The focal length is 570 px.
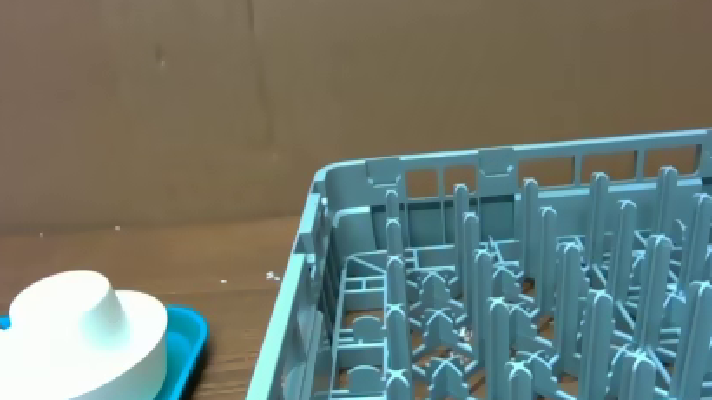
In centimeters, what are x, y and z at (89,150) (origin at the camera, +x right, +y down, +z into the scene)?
(-29.5, -5.4, 64.1)

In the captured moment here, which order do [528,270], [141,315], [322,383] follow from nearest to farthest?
[322,383] → [141,315] → [528,270]

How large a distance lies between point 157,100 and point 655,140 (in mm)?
483

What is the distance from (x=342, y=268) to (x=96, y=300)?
20.5cm

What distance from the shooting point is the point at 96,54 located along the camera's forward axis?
1.947 feet

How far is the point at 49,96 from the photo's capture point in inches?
24.31

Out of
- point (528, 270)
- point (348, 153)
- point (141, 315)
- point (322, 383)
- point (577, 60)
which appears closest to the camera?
point (322, 383)

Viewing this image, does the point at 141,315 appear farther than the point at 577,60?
No

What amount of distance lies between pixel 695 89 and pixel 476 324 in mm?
386

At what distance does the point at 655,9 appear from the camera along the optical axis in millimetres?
539

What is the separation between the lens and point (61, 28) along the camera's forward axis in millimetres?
585

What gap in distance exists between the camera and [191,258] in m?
0.58

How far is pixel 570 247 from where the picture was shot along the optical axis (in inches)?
13.42

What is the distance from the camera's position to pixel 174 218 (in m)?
0.67

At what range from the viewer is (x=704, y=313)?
279 millimetres

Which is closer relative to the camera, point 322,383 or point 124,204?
point 322,383

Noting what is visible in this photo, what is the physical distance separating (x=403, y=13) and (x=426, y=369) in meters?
0.35

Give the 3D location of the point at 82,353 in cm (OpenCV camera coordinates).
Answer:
(-16.3, 9.2, 33.7)

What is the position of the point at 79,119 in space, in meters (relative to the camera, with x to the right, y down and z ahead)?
(-0.299, -0.087, 0.625)

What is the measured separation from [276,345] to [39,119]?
0.51m

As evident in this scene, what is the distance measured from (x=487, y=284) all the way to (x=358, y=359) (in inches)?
3.99

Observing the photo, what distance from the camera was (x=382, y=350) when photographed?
0.38 meters

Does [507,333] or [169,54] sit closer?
[507,333]
